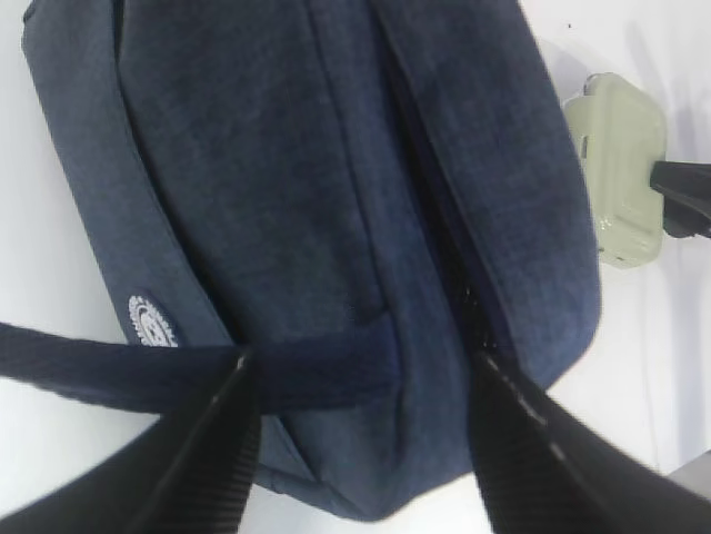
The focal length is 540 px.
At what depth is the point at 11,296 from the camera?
25.2 centimetres

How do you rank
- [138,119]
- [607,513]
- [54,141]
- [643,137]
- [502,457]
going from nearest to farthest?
[607,513]
[502,457]
[138,119]
[54,141]
[643,137]

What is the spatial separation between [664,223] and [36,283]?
0.459m

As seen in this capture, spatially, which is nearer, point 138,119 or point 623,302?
point 138,119

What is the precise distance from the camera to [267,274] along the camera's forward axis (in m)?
0.149

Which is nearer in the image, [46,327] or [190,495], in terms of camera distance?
[190,495]

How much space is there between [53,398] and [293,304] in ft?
0.587

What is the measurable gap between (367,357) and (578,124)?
364mm

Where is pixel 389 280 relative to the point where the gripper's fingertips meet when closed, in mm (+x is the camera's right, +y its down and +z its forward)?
(5, -24, 5)

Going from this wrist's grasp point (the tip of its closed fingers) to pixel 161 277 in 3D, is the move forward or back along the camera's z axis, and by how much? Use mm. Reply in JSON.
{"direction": "forward", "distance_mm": 77}

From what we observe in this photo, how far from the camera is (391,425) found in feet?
0.435

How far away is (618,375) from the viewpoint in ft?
1.574

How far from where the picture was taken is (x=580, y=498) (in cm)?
6.8

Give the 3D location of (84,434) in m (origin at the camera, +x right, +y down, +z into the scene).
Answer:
(-0.131, 0.089, 0.265)

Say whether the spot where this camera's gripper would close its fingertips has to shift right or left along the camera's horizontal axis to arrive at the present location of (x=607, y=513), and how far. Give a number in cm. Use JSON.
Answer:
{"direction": "right", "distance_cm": 2.7}

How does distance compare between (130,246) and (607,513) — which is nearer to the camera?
(607,513)

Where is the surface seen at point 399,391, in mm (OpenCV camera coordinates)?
(10, 33, 128)

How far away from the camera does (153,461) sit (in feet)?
0.255

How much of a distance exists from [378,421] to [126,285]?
0.468 ft

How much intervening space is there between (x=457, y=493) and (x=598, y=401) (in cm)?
16.4

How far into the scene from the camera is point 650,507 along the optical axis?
0.065m

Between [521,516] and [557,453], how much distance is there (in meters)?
0.018

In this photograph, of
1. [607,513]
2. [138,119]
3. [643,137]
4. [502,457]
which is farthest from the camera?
[643,137]

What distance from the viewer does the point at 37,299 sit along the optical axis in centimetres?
25.7

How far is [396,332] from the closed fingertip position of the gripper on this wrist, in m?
0.015

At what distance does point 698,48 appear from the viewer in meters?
0.573

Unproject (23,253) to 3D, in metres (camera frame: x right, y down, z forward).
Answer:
(-0.154, 0.002, 0.255)
